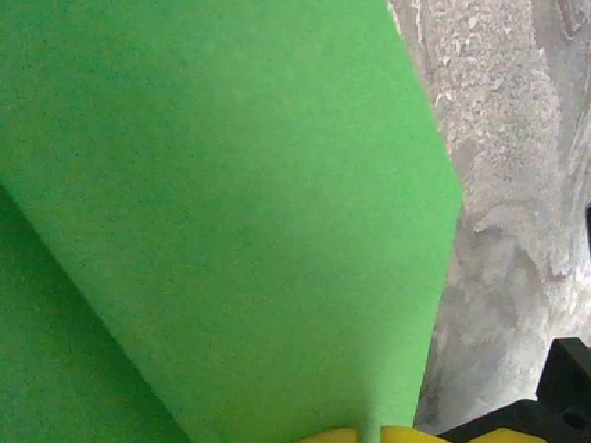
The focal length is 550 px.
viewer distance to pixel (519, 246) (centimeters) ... 18.2
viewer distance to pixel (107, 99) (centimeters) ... 5.3
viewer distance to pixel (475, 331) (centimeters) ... 16.9
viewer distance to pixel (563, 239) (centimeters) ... 22.2
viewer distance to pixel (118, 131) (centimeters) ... 5.5
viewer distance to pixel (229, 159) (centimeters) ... 6.0
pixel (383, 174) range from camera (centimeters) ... 7.2
